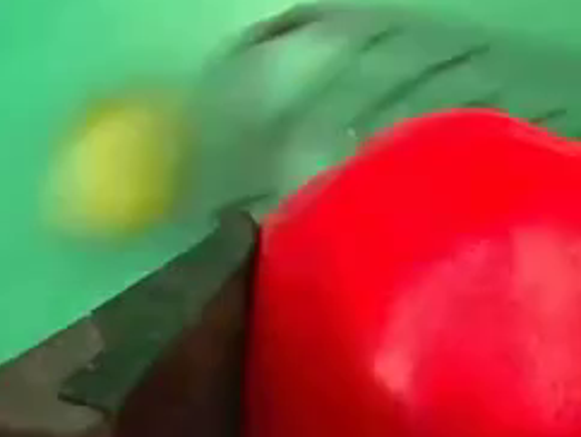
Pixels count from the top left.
Q: In this image, is the yellow-green fruit @ (118, 159) narrower than 6 cm? Return JSON.
A: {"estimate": true}
